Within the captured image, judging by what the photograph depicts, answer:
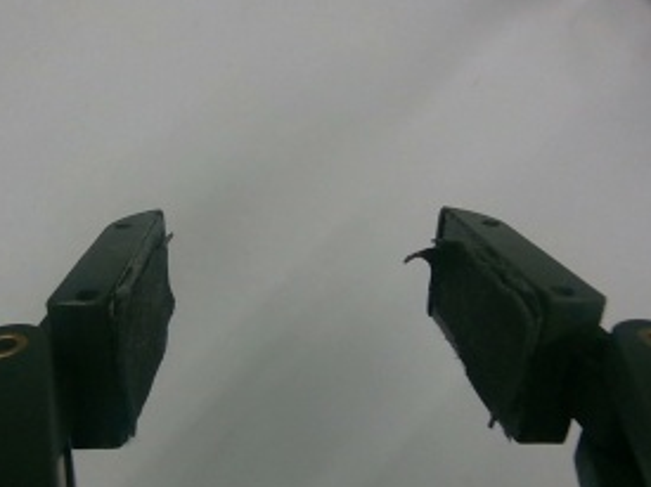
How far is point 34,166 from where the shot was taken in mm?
176

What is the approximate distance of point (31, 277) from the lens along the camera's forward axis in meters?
0.16

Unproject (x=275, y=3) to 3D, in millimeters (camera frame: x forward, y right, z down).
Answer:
(212, -21, -99)

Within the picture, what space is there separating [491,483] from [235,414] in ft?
0.25

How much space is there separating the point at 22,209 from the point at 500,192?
0.553 feet

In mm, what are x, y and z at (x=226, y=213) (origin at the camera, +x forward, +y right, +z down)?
(176, -35, -10)

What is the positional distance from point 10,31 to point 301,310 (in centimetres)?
16.5

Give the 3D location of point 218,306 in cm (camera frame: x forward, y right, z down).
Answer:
(16.4, -3.5, 2.0)

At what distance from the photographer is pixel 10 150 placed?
178 mm

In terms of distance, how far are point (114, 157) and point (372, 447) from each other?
132mm

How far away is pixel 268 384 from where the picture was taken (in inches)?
6.14

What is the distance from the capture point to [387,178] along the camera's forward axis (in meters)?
0.19

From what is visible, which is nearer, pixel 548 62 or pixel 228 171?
pixel 228 171

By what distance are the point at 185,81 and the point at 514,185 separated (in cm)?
12.8

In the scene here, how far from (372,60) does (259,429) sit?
144 millimetres

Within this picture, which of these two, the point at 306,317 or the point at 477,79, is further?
the point at 477,79

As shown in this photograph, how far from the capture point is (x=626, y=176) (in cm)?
19.6

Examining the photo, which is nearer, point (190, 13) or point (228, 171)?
point (228, 171)

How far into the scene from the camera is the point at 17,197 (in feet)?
0.56

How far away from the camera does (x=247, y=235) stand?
174 millimetres

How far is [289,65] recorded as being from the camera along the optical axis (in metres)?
0.20
